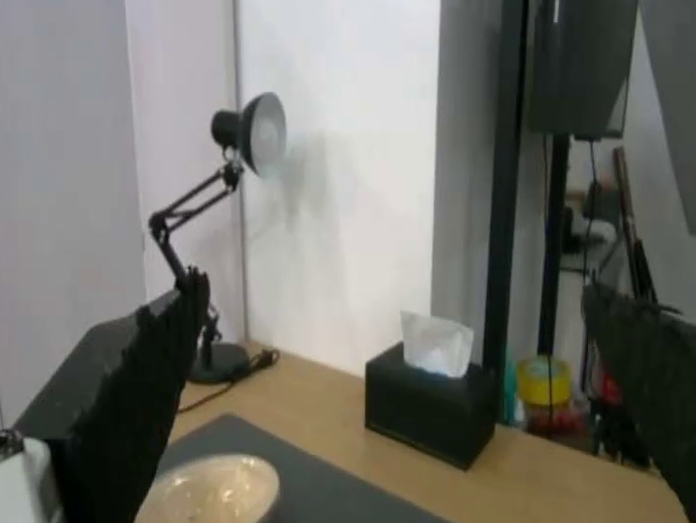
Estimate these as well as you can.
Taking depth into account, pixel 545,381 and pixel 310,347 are 53.4 centimetres apart.
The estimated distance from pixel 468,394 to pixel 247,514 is 36.3 centimetres.
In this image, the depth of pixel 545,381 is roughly 100.7 centimetres.
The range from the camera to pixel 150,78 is 129.3 centimetres.
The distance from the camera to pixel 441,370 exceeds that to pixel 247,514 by 22.7 centimetres.
